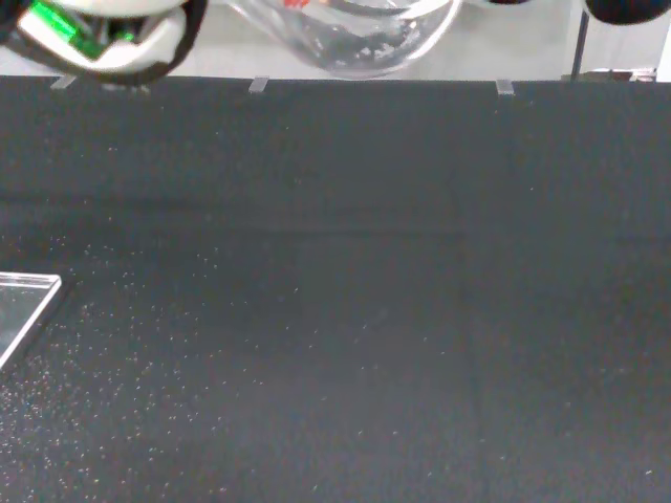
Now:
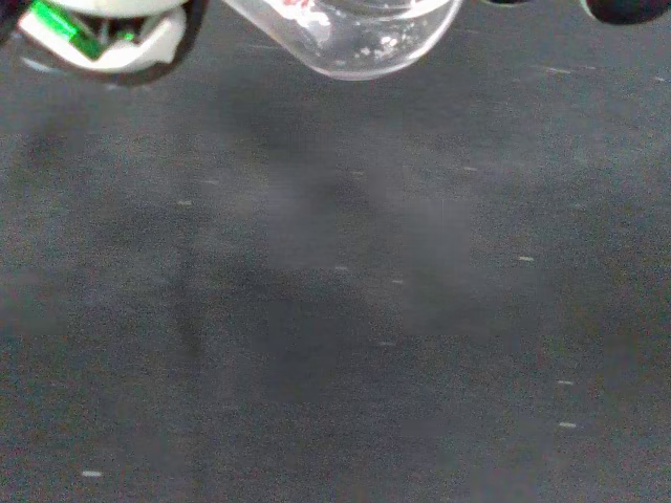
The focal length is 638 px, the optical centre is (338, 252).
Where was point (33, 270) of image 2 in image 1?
out of view
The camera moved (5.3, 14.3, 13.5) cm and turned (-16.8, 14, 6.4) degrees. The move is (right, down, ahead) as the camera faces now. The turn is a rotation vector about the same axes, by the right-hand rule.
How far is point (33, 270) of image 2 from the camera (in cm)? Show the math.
In image 1: out of view, so can't triangulate
Depth by eye ≈ 14.0 cm
